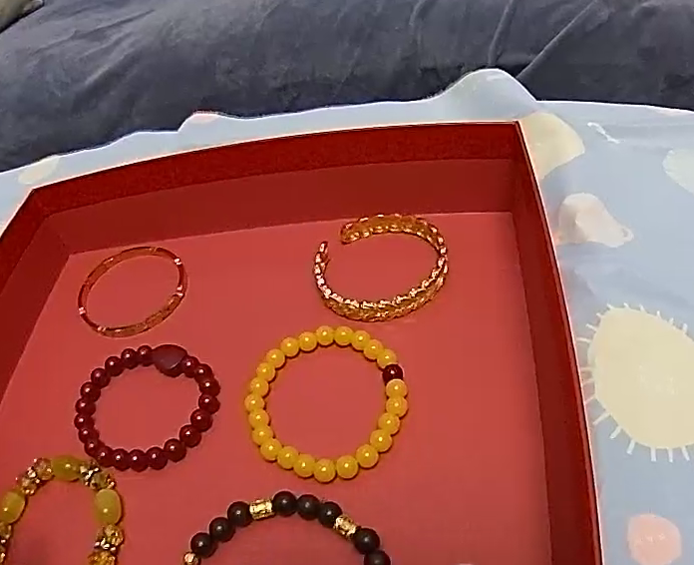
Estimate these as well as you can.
is the camera less than 40 cm away from the spot at pixel [82, 466] yes
The spot at pixel [381, 530] is how far from the camera? Somewhere near 18.2 cm.
How much is the distance from the spot at pixel [82, 466] to the spot at pixel [497, 338]? It comes to 16.6 cm.
In this picture, how far from the camera is the spot at pixel [617, 384]? Around 20.6 cm.
For the spot at pixel [181, 35] and the spot at pixel [382, 140], which is farther from the camera? That would be the spot at pixel [181, 35].
Estimate the distance from the camera to the spot at pixel [497, 338]. It's about 23.0 cm away.
